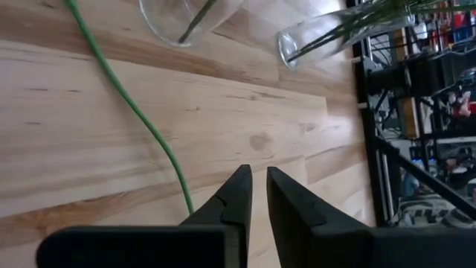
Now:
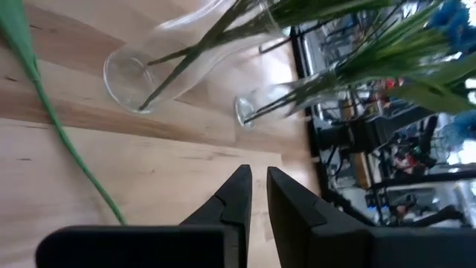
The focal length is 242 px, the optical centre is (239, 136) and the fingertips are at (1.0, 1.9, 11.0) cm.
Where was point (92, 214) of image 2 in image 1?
[143, 148]
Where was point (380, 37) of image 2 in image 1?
out of view
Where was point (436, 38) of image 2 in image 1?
out of view
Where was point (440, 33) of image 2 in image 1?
out of view
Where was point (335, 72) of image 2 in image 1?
out of view
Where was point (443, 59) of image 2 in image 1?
out of view
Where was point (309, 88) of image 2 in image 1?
[366, 16]
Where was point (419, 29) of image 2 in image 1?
out of view
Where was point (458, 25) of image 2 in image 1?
out of view
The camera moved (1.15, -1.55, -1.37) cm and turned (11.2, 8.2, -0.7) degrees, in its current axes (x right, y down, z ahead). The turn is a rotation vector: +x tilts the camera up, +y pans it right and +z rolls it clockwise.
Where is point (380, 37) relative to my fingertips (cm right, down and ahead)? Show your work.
Match in image 1: out of view, so can't triangulate
Depth: about 25.1 cm
Right of the camera: about 14.8 cm
Down from the camera: about -10.3 cm
Offset = (right, down, depth) - fingertips = (14.8, -10.3, 25.1) - (1.0, 1.9, 11.0) = (13.8, -12.2, 14.1) cm
Between the fingers? no
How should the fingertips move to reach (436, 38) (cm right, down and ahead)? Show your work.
Match in image 1: out of view, so can't triangulate
Depth: about 21.0 cm
Right of the camera: about 17.4 cm
Down from the camera: about -8.6 cm
Offset = (right, down, depth) - fingertips = (17.4, -8.6, 21.0) - (1.0, 1.9, 11.0) = (16.4, -10.5, 10.0) cm
Between the fingers? no
